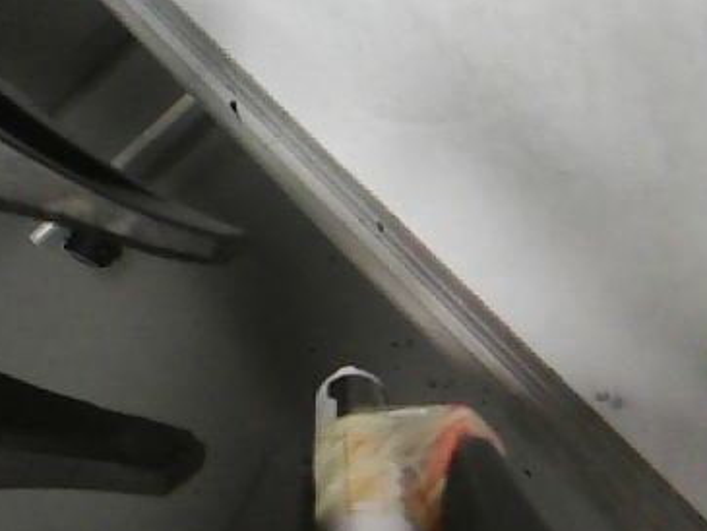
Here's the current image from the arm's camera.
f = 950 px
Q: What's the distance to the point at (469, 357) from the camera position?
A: It's about 244 millimeters away.
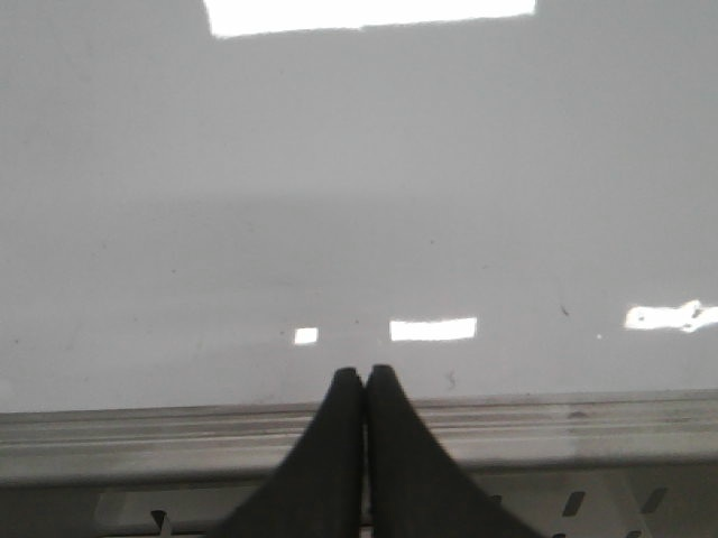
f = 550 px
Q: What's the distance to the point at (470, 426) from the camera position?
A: It's about 166 millimeters away.
